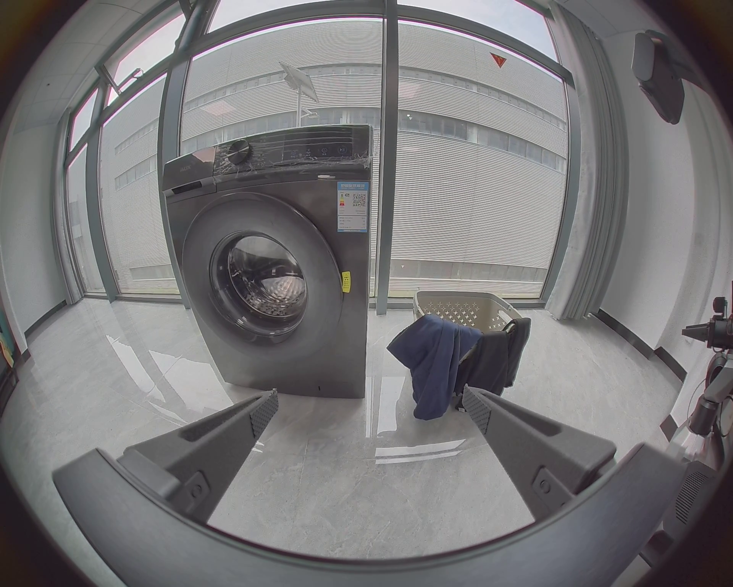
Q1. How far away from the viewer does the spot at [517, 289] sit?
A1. The camera is 1386mm from the spot at [517, 289].

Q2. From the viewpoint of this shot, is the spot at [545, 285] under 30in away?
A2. Nope

